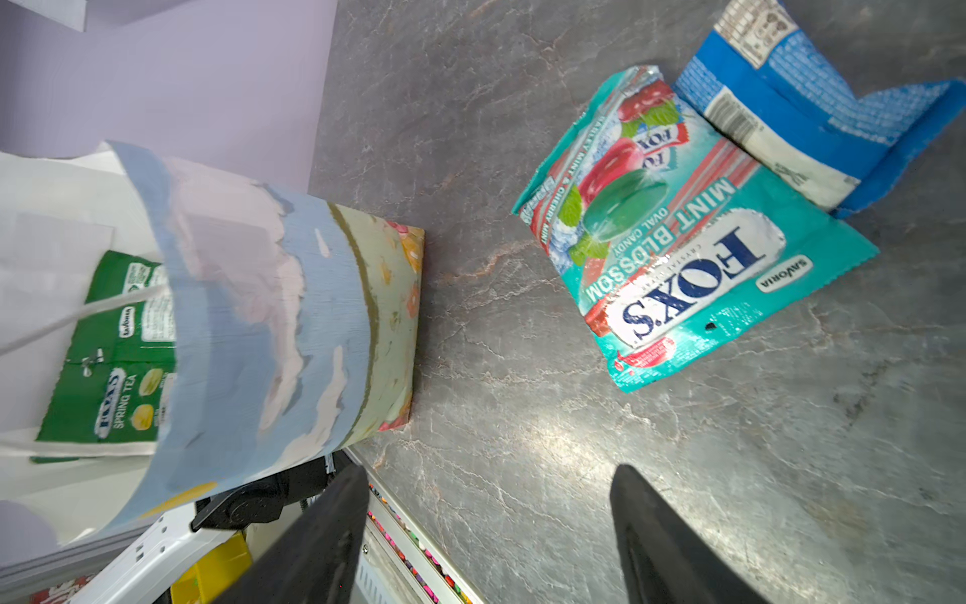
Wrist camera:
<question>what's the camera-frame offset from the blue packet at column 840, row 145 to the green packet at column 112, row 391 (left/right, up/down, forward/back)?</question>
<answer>left: 41.8 centimeters; down: 12.5 centimeters; forward: 8.3 centimeters</answer>
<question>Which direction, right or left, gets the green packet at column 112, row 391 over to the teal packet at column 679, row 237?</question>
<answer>right</answer>
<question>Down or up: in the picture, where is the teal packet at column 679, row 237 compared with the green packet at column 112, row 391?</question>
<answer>up</answer>
